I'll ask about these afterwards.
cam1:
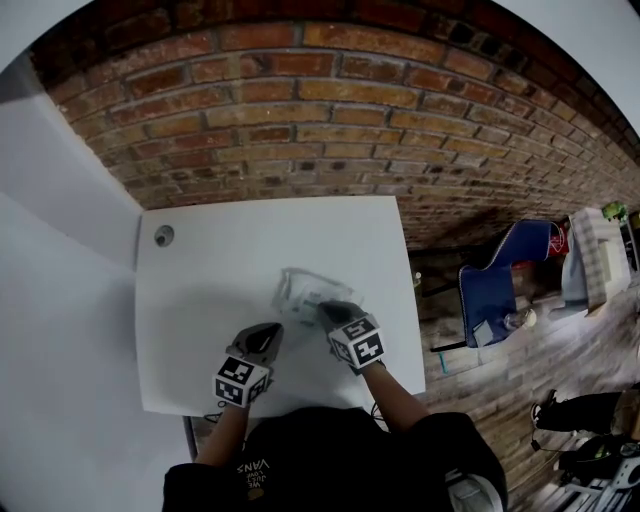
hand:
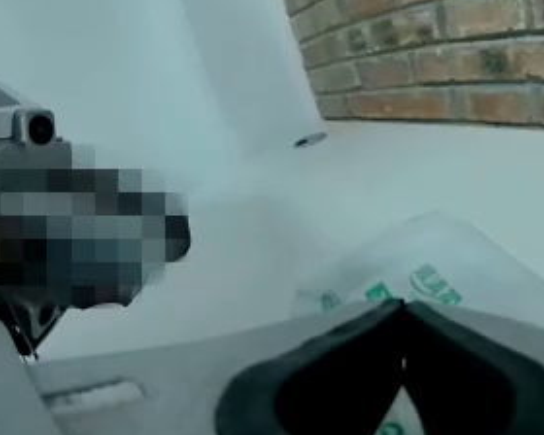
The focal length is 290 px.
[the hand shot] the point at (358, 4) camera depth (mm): 382
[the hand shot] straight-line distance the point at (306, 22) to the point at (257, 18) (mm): 102
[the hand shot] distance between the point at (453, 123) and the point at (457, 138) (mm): 52
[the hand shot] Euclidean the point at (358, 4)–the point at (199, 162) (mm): 417
